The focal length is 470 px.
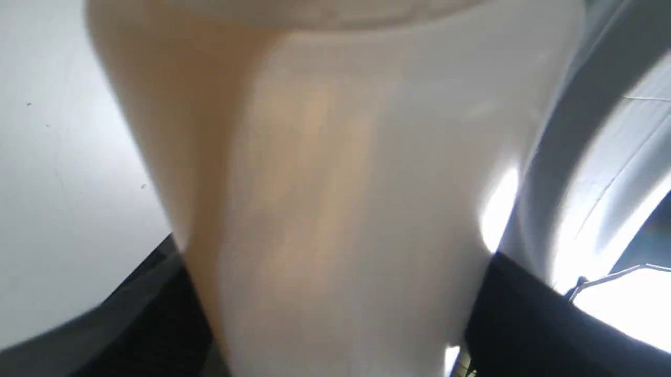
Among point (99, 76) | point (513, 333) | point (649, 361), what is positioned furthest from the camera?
point (99, 76)

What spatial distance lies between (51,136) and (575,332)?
0.29m

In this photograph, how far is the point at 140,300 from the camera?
0.280ft

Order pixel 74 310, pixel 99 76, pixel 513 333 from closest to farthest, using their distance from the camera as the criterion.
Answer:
pixel 513 333, pixel 99 76, pixel 74 310

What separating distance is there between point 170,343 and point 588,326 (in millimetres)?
74

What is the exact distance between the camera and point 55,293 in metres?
0.35

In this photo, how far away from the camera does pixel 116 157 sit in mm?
334

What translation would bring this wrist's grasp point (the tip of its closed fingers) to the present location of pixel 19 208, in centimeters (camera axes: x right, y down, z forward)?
(-19.1, -0.8, 15.9)

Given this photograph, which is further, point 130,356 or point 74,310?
point 74,310

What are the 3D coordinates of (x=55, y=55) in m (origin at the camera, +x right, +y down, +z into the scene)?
(-0.149, -0.065, 0.250)

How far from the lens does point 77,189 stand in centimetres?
31.7

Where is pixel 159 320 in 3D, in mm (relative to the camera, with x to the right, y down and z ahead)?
(-32, 26, 85)

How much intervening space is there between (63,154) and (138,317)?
0.828 ft

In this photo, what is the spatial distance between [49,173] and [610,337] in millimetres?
306

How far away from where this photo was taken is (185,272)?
98mm

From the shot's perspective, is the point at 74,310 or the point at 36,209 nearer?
the point at 36,209

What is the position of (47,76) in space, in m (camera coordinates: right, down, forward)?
(-0.154, -0.054, 0.252)

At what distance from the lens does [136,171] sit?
362 mm

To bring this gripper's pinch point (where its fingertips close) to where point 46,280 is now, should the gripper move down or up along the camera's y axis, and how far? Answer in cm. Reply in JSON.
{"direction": "down", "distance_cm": 4.7}

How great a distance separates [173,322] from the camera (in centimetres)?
9.1

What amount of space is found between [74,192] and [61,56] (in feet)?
0.33

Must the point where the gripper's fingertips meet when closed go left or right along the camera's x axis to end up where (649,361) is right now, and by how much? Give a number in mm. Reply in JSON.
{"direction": "right", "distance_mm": 41}

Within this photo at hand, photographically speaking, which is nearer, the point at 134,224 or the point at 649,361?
the point at 649,361

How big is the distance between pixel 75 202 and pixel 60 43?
0.388ft

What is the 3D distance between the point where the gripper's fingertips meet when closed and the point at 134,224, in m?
0.33

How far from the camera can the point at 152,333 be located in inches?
3.21

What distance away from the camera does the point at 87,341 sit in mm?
70
